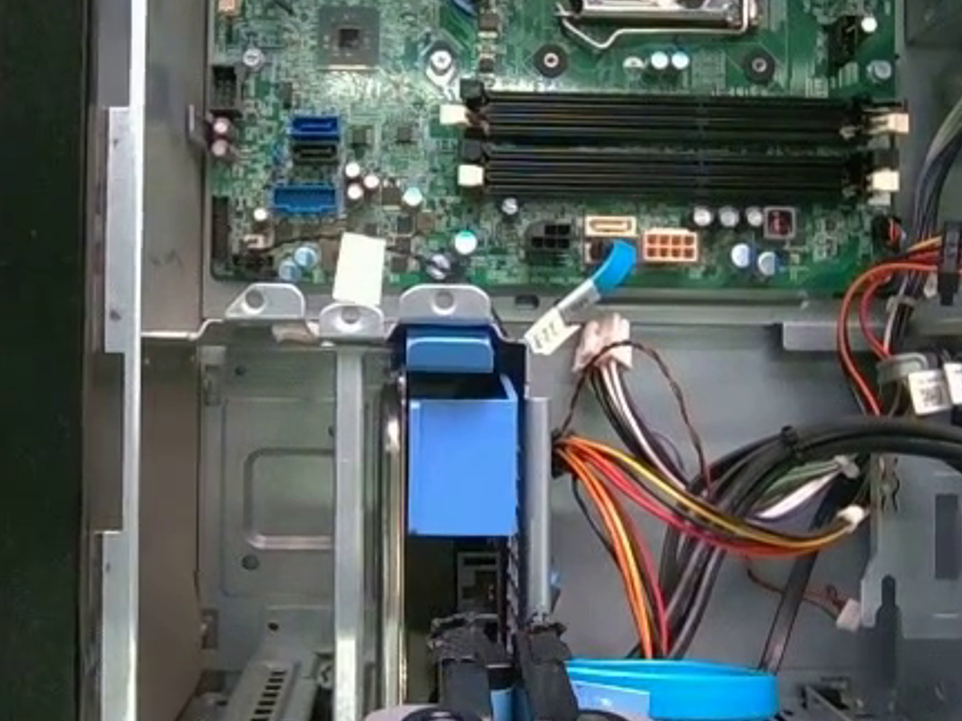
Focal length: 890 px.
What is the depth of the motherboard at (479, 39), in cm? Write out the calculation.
Physical span ~ 24.8 cm
Endpoints: (213, 39), (896, 39)
Apparent span = 896 - 213 = 683 px
Distance = focal length * physical span / apparent span = 890 * 24.8 / 683 = 32.3 cm
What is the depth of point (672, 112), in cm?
31.2
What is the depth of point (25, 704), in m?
0.151
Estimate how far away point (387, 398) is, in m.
0.178
